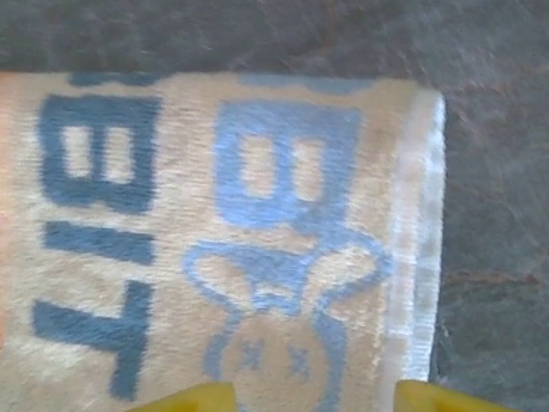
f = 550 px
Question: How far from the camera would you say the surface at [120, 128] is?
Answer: Roughly 16.5 centimeters.

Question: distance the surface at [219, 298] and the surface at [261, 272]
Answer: Roughly 1.6 centimeters.

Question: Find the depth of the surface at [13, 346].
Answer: Roughly 17.9 centimeters.

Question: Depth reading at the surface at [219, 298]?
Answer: Roughly 15.6 centimeters.

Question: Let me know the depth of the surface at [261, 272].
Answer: Roughly 15.0 centimeters.

